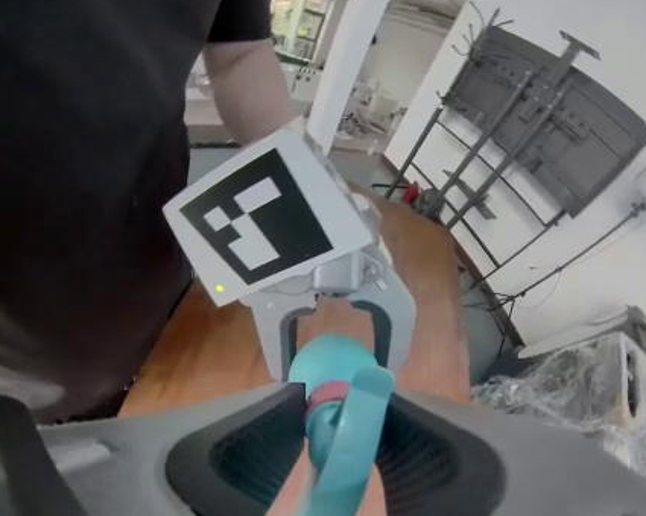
The distance from the camera to the spot at (204, 301) is 37 cm.
The real-world distance between the spot at (210, 357) and the spot at (339, 59) is approximately 211 cm.
Measured from the camera, the farther of the spot at (213, 240) and the spot at (210, 357) is the spot at (210, 357).
The spot at (204, 301) and the spot at (430, 331) sit about 45 cm from each other.
Looking at the spot at (430, 331) and the spot at (339, 59), the camera sits closer to the spot at (430, 331).
The distance between the lens and the spot at (468, 146) is 134 cm.
The distance between the lens and the spot at (484, 398) is 50 cm.
